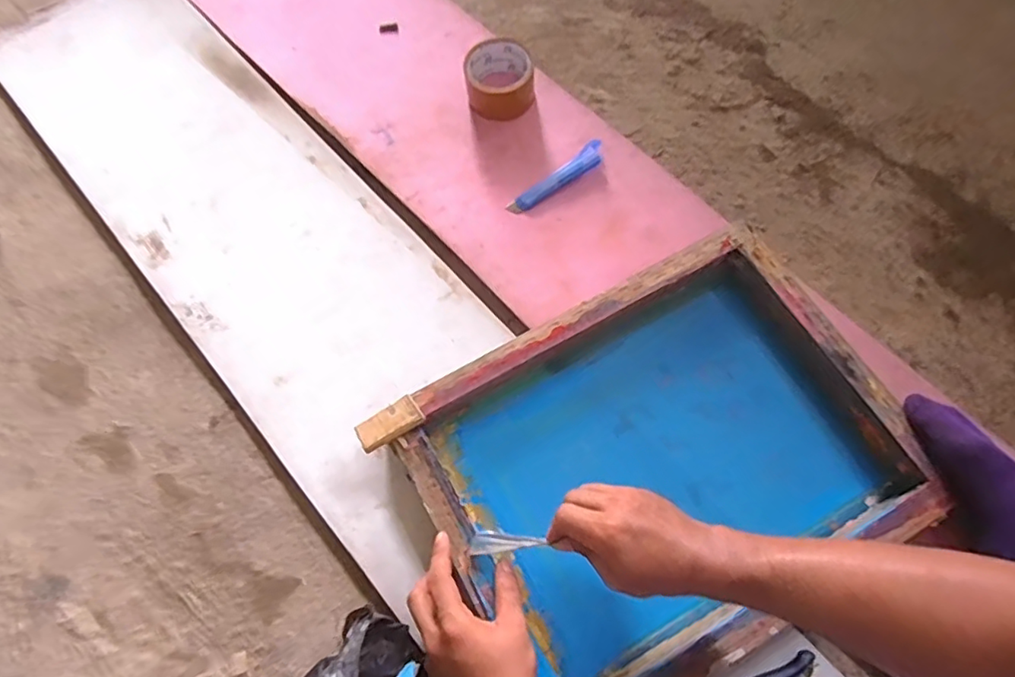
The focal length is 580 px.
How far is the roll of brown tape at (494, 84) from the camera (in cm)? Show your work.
Opposite edges: (498, 37), (498, 121)
Physical size parallel to the image plane ≈ 10.7 cm
Apparent size = 121 - 37 = 84 px
Distance = focal length · physical size / apparent size = 580 · 10.7 / 84 = 73.9 cm
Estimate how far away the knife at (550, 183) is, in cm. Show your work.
Opposite edges: (511, 212), (601, 143)
Physical size parallel to the image plane ≈ 14.0 cm
Apparent size = √((601 - 511)² + (212 - 143)²) = 113 px
Distance = focal length · physical size / apparent size = 580 · 14.0 / 113 = 71.9 cm
